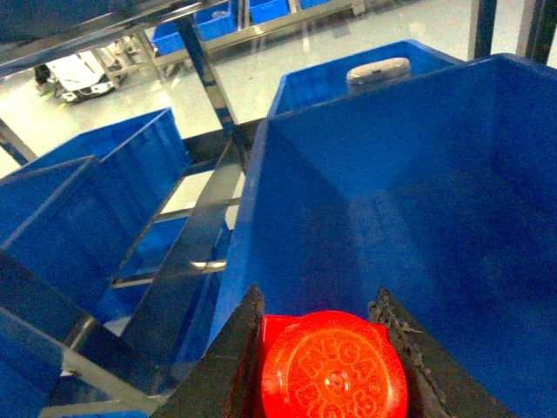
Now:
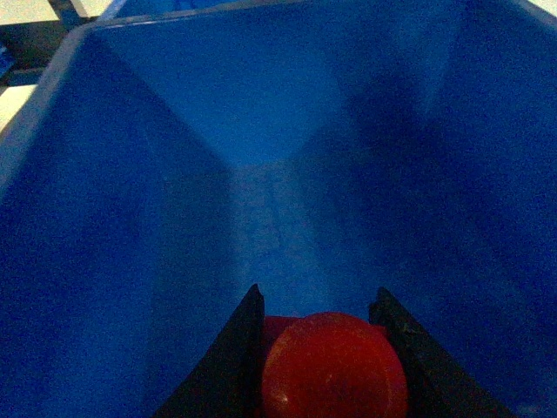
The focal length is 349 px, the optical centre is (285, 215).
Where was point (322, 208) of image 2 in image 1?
[414, 216]
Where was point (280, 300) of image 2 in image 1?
[389, 268]
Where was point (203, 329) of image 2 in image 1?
[339, 286]
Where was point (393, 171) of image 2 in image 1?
[467, 189]
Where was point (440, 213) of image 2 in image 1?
[507, 210]
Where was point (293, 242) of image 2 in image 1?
[395, 236]
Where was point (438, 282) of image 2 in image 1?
[506, 252]
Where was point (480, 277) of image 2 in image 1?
[541, 246]
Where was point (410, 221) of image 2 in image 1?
[482, 217]
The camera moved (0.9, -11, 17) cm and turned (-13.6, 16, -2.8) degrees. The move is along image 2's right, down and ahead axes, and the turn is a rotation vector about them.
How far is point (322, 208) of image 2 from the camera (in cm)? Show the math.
Same point in image 1: (414, 216)
Lens distortion: small
With the camera's turn undone = (414, 216) rotated by (13.6, -16, 2.8) degrees = (314, 137)
Parallax in y = 137 - 208 = -71 px
Pixels from centre = 137 - 215 = -78 px
Depth = (focal length * move down - pixels from centre * move ahead) / parallax = (349 * (-11) - (-78) * 17) / (-71) = (-3839 - (-1326)) / (-71) = -2513 / (-71) = 35.4 cm
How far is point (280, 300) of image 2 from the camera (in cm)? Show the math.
Same point in image 1: (389, 268)
Lens distortion: small
With the camera's turn undone = (389, 268) rotated by (13.6, -16, 2.8) degrees = (287, 186)
Parallax in y = 186 - 300 = -114 px
Pixels from centre = 186 - 215 = -29 px
Depth = (focal length * move down - pixels from centre * move ahead) / parallax = (349 * (-11) - (-29) * 17) / (-114) = (-3839 - (-493)) / (-114) = -3346 / (-114) = 29.4 cm
